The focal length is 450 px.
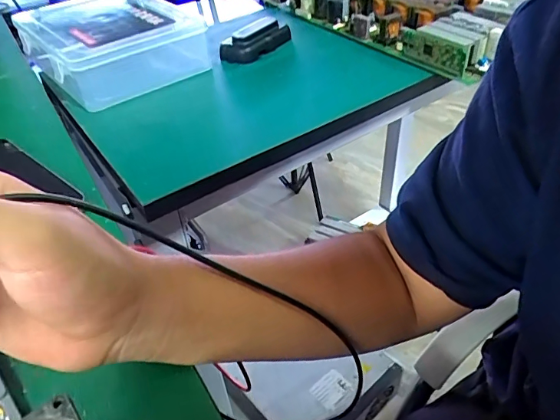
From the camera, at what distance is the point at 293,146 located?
0.441m

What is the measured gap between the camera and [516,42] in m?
0.248

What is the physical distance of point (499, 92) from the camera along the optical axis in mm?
257

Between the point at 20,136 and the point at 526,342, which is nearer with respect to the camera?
the point at 526,342

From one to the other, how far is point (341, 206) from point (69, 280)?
1.471m

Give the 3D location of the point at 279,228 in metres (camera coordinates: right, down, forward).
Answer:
(-0.001, 0.059, 1.460)

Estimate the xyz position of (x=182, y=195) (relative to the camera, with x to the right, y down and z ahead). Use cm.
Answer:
(-8.5, -1.3, 38.9)

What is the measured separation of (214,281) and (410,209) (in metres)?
0.157

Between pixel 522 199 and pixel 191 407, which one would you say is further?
pixel 522 199

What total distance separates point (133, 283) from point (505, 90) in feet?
0.732

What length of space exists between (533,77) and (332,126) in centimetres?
23.5

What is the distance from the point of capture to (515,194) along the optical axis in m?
0.257

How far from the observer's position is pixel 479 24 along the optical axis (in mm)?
524

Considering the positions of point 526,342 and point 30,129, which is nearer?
point 526,342

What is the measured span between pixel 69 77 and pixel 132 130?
0.316 feet

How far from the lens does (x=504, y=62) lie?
0.838 ft

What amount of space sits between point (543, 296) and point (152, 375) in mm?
238

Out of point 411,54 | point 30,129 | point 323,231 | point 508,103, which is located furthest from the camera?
point 323,231

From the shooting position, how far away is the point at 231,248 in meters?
1.393

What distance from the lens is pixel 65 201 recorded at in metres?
0.191

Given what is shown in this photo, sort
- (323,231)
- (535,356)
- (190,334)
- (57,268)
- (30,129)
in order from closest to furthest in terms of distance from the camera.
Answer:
(57,268), (190,334), (535,356), (30,129), (323,231)

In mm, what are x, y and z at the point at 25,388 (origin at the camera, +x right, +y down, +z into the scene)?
(-137, 96, 242)

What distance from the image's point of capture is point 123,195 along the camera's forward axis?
42.5 cm
